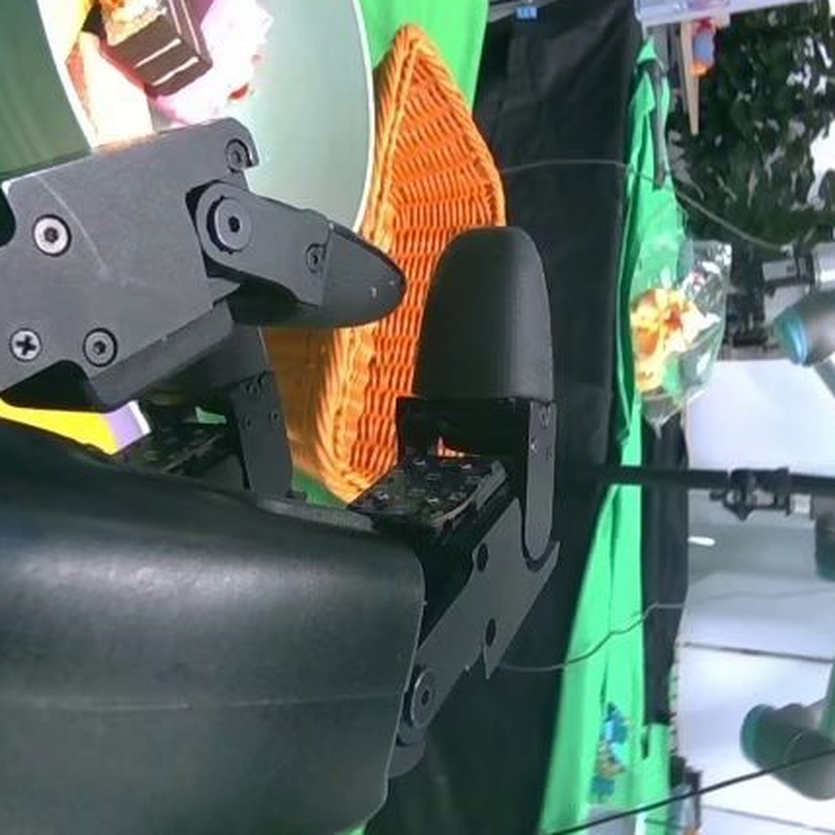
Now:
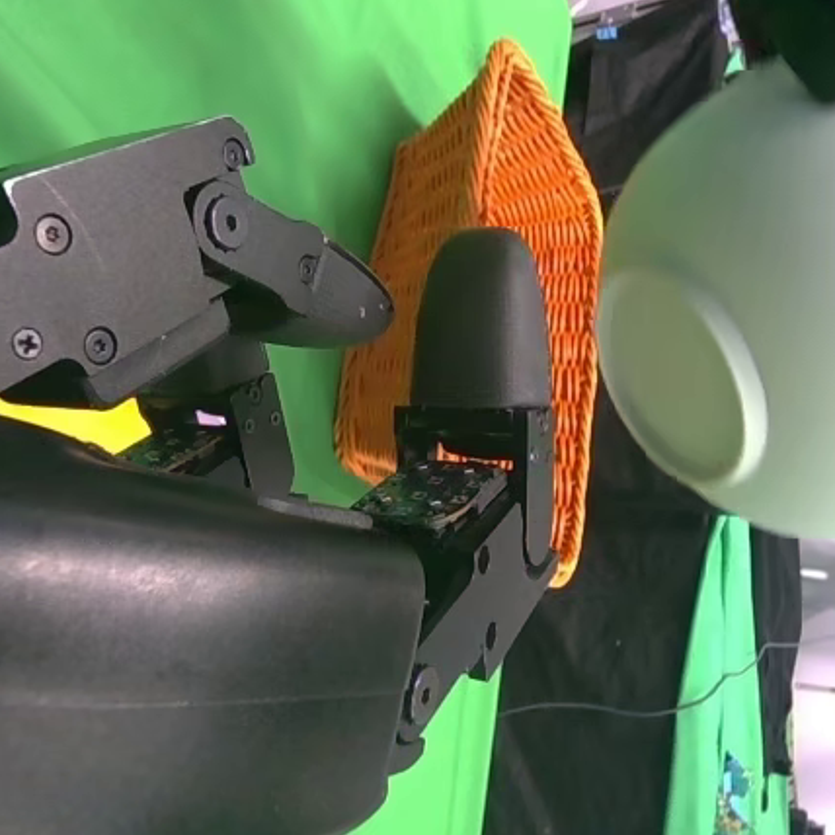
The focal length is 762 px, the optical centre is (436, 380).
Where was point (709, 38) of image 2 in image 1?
[623, 24]
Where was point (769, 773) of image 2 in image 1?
[650, 723]
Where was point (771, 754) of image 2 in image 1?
[653, 705]
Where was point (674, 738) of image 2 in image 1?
[560, 690]
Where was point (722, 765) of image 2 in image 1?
[605, 715]
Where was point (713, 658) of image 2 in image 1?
[599, 617]
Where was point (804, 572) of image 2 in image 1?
[693, 539]
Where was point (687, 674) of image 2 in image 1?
[575, 632]
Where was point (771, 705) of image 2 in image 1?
[655, 661]
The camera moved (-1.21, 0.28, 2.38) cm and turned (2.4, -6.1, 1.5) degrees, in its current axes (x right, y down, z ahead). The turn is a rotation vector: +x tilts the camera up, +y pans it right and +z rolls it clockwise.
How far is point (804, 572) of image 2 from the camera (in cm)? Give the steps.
In image 1: (693, 539)
Lens distortion: small
With the camera's turn undone = (693, 539) rotated by (-2.4, 6.1, -1.5) degrees = (795, 572)
Disparity in x = 795 − 804 = -9 px, too small to triangulate
Depth ≈ 150.6 cm
